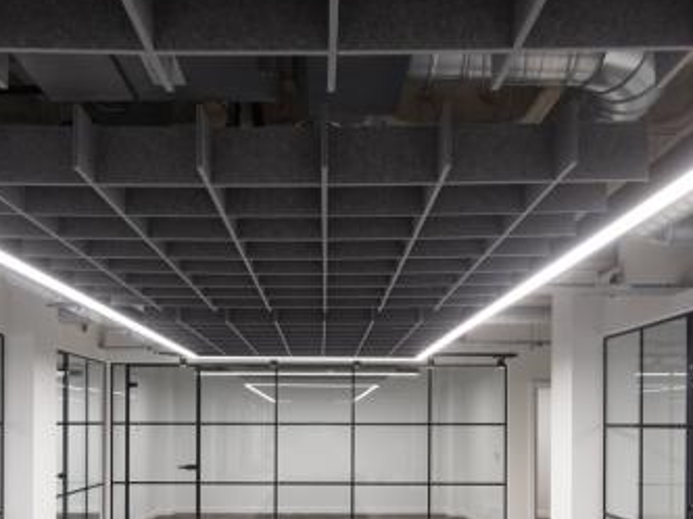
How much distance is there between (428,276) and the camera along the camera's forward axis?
6509mm

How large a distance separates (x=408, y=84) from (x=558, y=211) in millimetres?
1284

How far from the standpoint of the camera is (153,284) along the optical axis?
22.2 ft

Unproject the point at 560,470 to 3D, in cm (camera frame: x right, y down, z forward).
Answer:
(232, 231, 975)

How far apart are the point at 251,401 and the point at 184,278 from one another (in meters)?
8.71

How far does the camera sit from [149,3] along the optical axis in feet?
8.27

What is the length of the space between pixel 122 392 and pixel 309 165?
1091 cm

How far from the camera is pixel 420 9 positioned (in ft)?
8.61

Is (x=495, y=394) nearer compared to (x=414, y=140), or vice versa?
(x=414, y=140)

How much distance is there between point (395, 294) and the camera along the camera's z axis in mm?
7416

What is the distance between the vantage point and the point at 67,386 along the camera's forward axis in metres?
11.2

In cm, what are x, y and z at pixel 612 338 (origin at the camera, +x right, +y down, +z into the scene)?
(272, 83, 930)

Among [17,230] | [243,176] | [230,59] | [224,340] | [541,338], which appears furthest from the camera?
[541,338]

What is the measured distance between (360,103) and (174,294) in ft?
13.7

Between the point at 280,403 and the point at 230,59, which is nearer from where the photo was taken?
the point at 230,59

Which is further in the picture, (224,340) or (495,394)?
(495,394)

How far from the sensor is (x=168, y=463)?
14.9m

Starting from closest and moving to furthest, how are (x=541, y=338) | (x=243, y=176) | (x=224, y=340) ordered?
(x=243, y=176)
(x=224, y=340)
(x=541, y=338)

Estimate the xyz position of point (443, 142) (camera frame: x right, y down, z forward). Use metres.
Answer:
(0.40, -0.48, 3.77)

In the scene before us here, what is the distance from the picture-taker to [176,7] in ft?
8.55

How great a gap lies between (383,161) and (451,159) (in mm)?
339

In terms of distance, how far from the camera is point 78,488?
38.5ft

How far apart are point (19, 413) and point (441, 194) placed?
6.06 m
